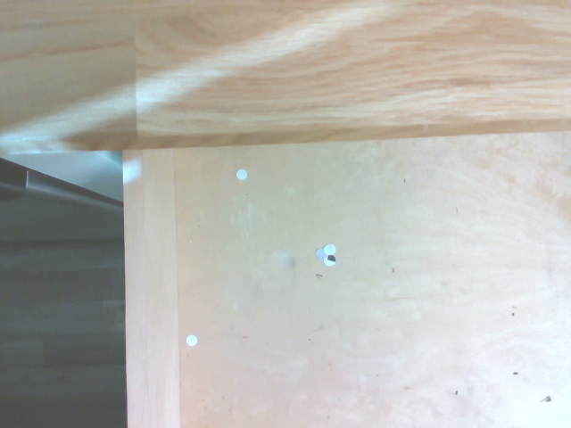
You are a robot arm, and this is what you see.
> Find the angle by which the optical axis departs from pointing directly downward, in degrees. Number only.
3
